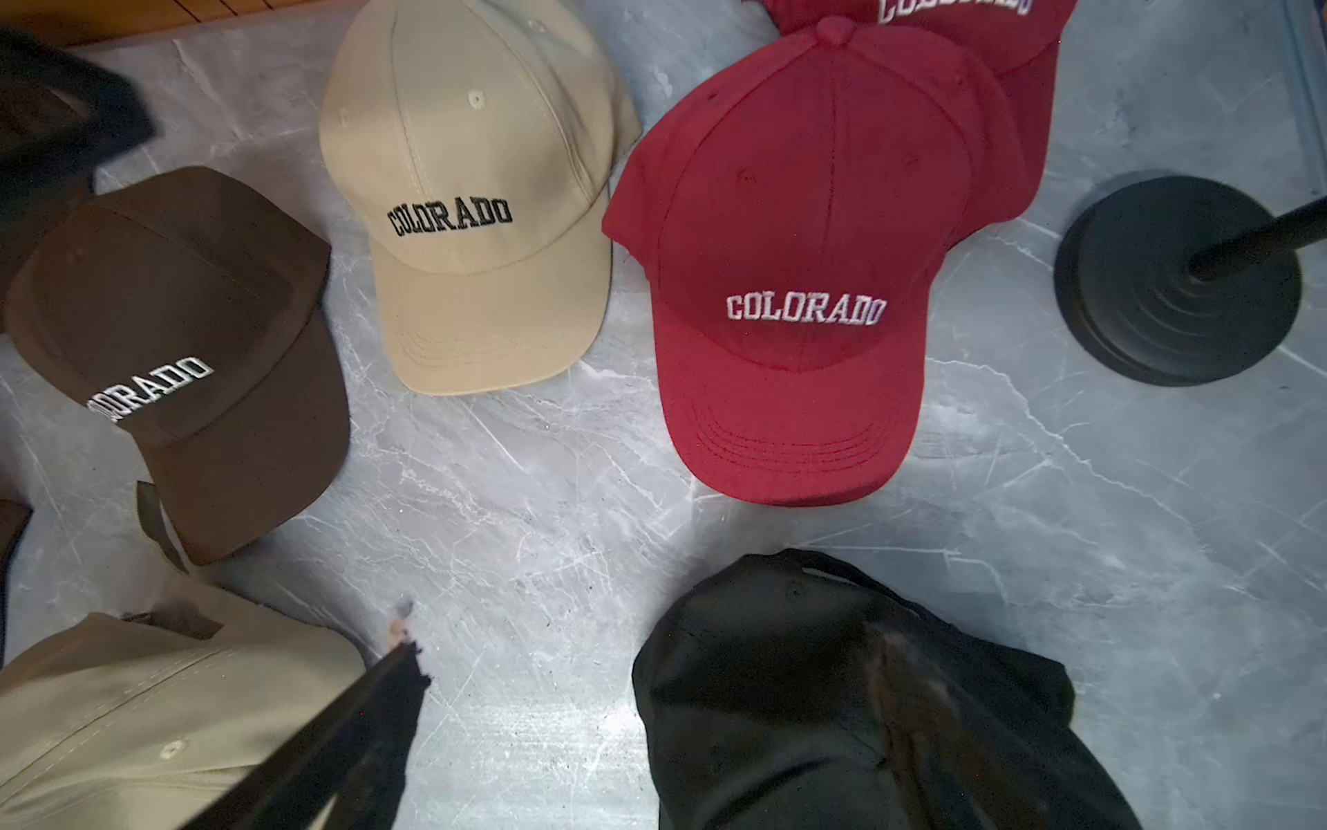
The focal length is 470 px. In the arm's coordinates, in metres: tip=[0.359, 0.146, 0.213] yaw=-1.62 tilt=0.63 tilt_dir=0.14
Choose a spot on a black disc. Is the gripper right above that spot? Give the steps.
Black disc: at (1172, 330)
Where the gripper would land: (695, 545)
Offset right in the image ≈ 0.266 m
Offset up in the image ≈ 0.115 m
Image right, in the arm's axes = (cos(yaw), sin(yaw)) = (cos(-1.62), sin(-1.62)) = (-0.049, -0.999)
Image up, in the arm's axes = (-sin(yaw), cos(yaw)) = (0.999, -0.049)
Move = offset right × image right + offset up × image up = 0.266 × (-0.049, -0.999) + 0.115 × (0.999, -0.049) = (0.102, -0.271) m
New position = tip + move = (0.359, 0.146) + (0.102, -0.271) = (0.461, -0.125) m
Length of the move = √(0.102² + (-0.271)²) = 0.290 m
Lined up (within 0.02 m)? 0.290 ≥ 0.02, so no
